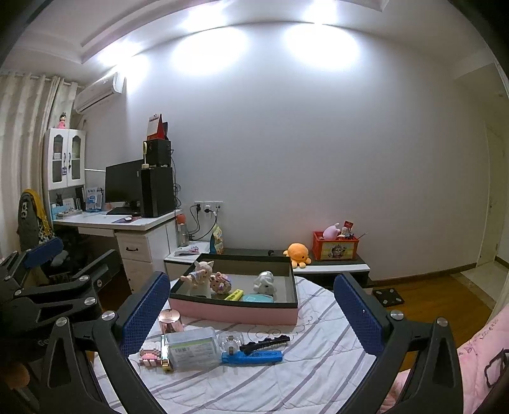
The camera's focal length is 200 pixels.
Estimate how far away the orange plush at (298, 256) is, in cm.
132.9
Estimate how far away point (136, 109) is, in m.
1.466
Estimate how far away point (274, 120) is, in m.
1.359
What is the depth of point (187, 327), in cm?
34.4
